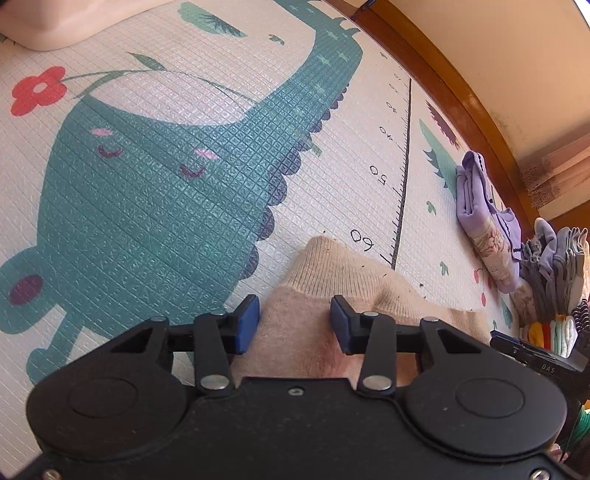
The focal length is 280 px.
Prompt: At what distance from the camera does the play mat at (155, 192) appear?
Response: around 157 mm

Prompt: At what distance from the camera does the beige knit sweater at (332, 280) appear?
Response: around 160 mm

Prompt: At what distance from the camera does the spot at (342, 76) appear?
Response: around 361 mm

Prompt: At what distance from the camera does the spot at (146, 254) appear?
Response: around 143 mm

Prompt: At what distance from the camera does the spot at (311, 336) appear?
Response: around 143 mm

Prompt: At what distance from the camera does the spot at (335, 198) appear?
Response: around 248 mm

